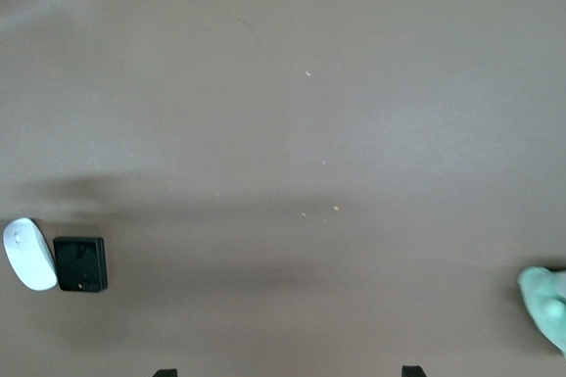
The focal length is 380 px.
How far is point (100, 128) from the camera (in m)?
0.535
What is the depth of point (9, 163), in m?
0.562
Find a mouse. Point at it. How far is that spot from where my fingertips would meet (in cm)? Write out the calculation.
Where the fingertips would meet: pixel (290, 374), depth ≈ 16.4 cm
Mouse: pixel (29, 255), depth ≈ 56.5 cm
Ahead = object depth - fingertip depth = 56.5 - 16.4 = 40.1 cm
Right of the fingertips ≈ -42.0 cm
Down from the fingertips ≈ -3.2 cm
Straight-line distance = √(ahead² + right² + down²) = √(40.1² + (-42.0)² + (-3.2)²) = 58.2 cm
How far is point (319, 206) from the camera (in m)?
0.517
